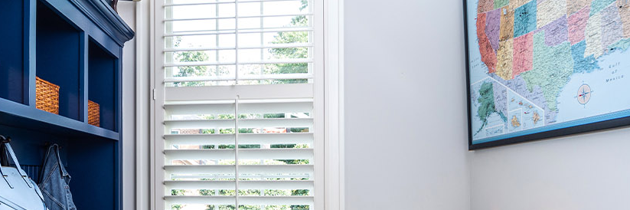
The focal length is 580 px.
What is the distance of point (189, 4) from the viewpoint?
2483 millimetres

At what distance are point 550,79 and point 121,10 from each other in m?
1.76

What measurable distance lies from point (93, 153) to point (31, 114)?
86 cm

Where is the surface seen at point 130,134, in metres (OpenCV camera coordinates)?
(-0.82, 0.13, 2.49)

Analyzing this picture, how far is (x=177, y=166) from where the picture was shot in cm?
243

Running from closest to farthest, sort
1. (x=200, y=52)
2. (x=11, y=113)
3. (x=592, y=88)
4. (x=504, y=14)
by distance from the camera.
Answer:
(x=11, y=113)
(x=592, y=88)
(x=504, y=14)
(x=200, y=52)

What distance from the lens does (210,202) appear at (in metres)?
2.41

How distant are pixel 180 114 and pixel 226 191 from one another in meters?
0.39

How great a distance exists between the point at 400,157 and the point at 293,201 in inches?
19.3

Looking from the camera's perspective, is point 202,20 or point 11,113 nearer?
point 11,113

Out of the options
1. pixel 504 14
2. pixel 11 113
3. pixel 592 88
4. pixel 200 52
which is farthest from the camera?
pixel 200 52

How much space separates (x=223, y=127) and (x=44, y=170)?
2.49 ft

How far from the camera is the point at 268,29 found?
2457 millimetres

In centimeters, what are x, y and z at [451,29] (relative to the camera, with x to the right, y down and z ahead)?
(57, -32, 253)

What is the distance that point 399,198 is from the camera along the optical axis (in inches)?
98.0

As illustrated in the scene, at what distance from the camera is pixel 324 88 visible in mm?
2483

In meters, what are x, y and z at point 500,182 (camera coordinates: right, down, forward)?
(0.67, 0.28, 2.22)

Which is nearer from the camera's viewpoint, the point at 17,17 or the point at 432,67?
the point at 17,17

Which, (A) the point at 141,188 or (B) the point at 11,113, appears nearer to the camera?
(B) the point at 11,113

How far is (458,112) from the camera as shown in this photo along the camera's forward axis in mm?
2515

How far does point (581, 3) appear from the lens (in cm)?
163

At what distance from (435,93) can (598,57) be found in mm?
991

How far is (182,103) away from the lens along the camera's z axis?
8.10 feet
